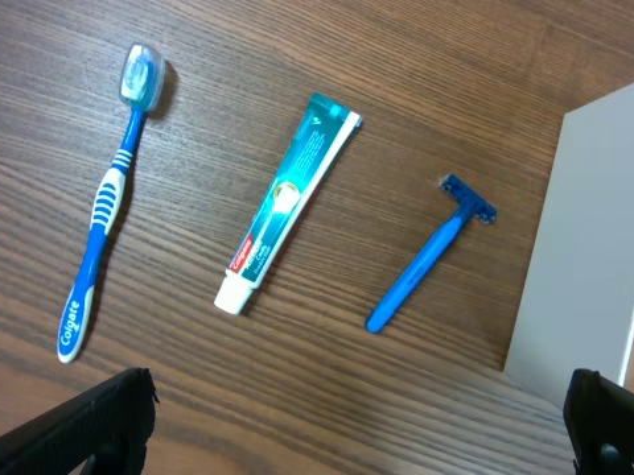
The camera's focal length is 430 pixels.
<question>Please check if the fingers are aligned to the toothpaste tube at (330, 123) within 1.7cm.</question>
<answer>no</answer>
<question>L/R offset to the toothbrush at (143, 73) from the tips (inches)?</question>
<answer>left: 5in</answer>
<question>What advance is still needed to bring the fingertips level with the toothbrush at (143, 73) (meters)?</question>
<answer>about 0.18m</answer>
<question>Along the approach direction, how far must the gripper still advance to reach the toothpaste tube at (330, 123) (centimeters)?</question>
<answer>about 20cm</answer>
